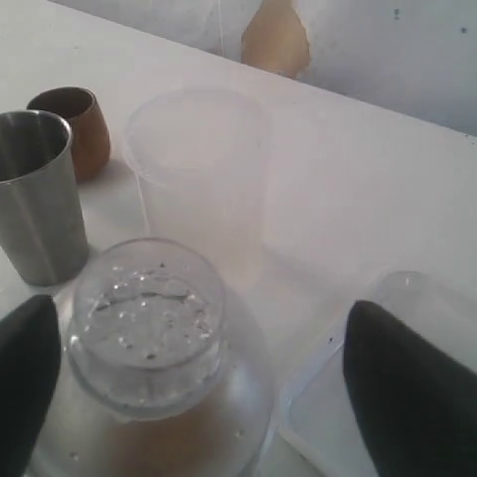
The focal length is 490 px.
Question: Would the wooden cup at 74,103 need a longer hook than the frosted cup at 186,188 to pull it in to the camera?
(A) no
(B) yes
Answer: (B) yes

Question: If the arm on the image's left takes whichever of the two is further left, which does it take, the frosted cup at 186,188 or the wooden cup at 74,103?
(A) the wooden cup
(B) the frosted cup
Answer: (A) the wooden cup

Question: Which way, right or left, would I slide the gripper in a photo edit to move it away from the wooden cup at 74,103?
(A) left
(B) right
Answer: (B) right

